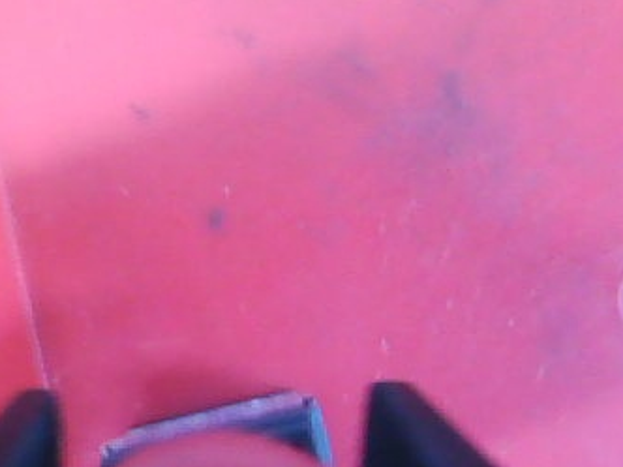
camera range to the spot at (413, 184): 19 centimeters.
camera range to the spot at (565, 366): 19 centimeters.
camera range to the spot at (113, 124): 19 centimeters.
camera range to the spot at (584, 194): 19 centimeters.
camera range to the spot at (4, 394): 17 centimeters.
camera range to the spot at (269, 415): 17 centimeters.
